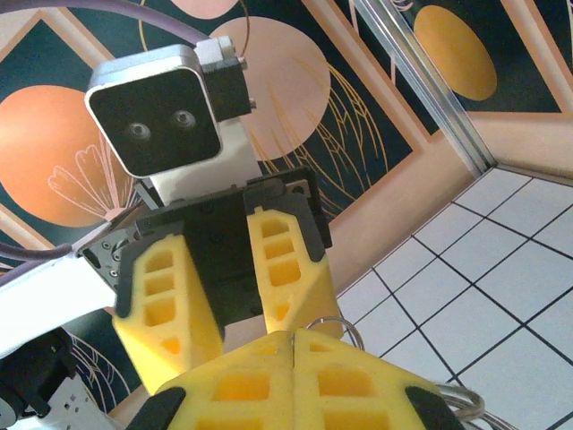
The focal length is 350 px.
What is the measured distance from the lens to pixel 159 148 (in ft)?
0.471

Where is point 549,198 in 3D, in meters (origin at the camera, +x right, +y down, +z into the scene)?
(0.391, -0.030, 0.520)

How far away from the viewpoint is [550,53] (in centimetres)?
40.7

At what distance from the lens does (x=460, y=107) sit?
0.664 meters

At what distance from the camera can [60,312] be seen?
0.301 m

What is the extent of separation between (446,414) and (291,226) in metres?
0.089

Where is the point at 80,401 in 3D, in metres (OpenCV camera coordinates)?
(-0.244, 0.216, 0.414)

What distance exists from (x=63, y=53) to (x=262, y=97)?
1.140 feet

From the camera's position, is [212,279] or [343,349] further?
[212,279]

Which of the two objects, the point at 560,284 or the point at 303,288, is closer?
the point at 303,288

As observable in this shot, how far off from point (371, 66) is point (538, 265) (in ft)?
1.428

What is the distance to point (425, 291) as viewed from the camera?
1.841ft

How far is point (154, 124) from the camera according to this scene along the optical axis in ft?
0.448

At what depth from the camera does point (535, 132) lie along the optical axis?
531 mm

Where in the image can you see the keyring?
(337,323)

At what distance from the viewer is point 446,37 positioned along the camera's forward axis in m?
0.545

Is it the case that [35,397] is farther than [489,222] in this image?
No

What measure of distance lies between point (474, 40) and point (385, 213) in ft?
1.163
